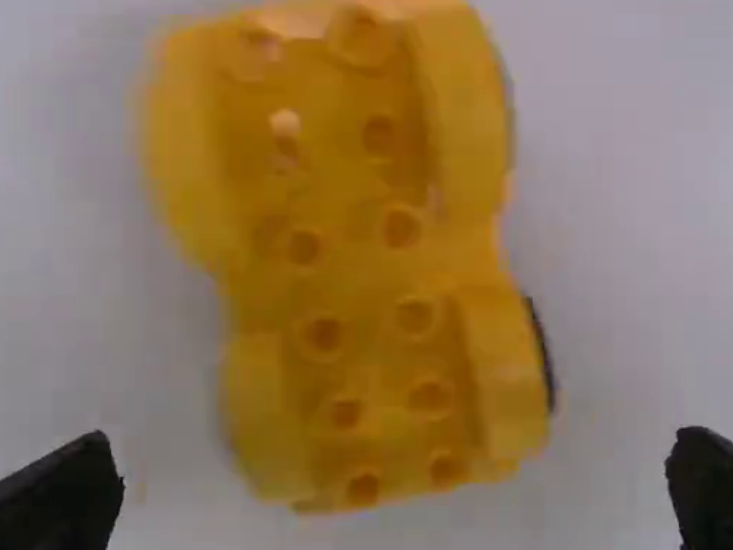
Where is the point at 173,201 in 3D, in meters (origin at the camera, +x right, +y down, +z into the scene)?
(-0.029, -0.011, 0.087)

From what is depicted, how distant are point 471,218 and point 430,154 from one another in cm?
1.3

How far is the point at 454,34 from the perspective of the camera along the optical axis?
79 millimetres

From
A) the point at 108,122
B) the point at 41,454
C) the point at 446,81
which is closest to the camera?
the point at 446,81

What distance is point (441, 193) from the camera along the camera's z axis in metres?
0.088

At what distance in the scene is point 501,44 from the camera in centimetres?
10.7

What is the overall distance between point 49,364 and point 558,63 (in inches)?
4.79

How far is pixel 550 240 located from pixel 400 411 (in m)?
0.049

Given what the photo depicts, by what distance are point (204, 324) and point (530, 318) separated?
0.067 meters

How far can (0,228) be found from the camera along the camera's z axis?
0.115 m

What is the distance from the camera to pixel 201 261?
9.4cm

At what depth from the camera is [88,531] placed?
8.9cm

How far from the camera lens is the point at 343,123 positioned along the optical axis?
8.7cm

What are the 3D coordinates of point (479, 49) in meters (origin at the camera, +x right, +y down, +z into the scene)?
(0.016, -0.032, 0.079)

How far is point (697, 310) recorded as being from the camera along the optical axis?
0.406 feet

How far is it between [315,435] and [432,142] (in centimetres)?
5.4

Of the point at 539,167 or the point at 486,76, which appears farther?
the point at 539,167

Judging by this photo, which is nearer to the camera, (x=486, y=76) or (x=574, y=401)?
(x=486, y=76)

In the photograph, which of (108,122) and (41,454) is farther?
(41,454)

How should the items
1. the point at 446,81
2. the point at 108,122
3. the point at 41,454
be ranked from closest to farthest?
the point at 446,81, the point at 108,122, the point at 41,454

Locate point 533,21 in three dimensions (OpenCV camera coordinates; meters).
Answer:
(0.032, -0.048, 0.105)

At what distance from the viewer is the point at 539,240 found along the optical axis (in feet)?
0.388
